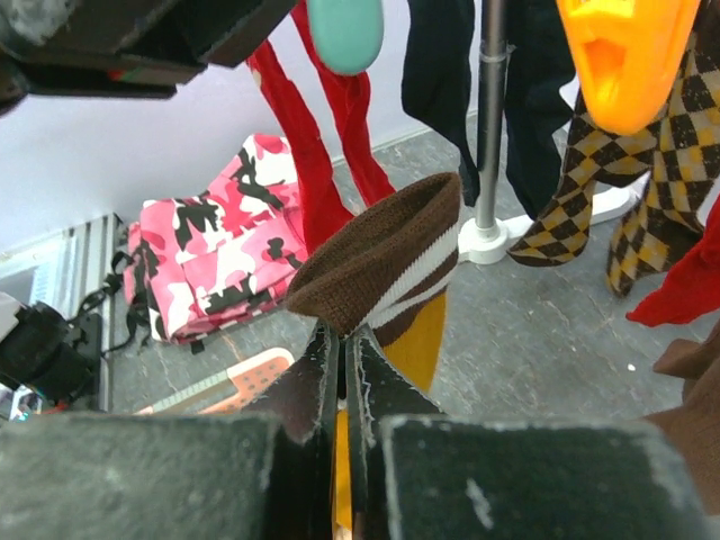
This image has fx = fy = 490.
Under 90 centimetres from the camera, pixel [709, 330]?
Yes.

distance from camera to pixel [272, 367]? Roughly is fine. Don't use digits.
Forty-eight centimetres.

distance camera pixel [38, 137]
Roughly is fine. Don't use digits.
Sixty-eight centimetres.

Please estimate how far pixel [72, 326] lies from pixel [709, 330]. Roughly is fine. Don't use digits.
Seventy-six centimetres.

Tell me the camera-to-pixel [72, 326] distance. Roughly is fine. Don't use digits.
Sixty-five centimetres.

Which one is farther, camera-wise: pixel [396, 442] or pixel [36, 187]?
Pixel [36, 187].

